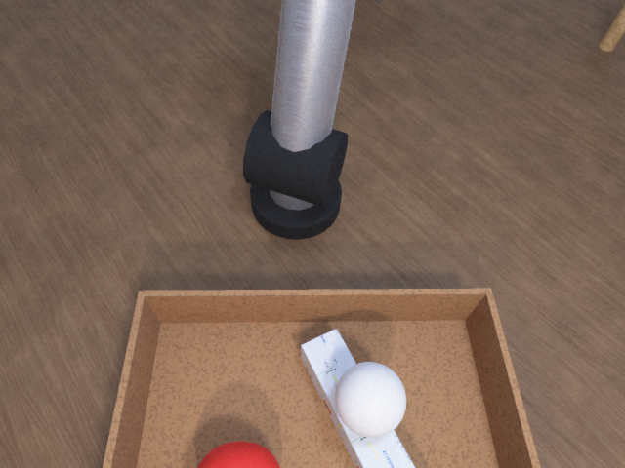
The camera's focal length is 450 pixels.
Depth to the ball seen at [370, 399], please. 0.393 m
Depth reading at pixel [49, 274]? 0.564 m
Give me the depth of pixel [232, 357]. 0.513 m
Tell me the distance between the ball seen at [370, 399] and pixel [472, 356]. 0.190 m
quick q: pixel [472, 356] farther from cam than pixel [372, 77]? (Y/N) N
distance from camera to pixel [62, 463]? 0.450 m
